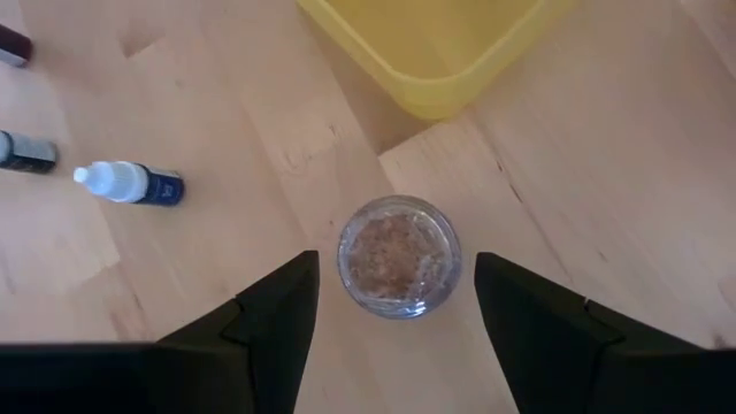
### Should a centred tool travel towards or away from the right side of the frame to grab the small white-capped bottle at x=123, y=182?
Away from.

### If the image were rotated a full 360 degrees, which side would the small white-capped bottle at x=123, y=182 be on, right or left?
Left.

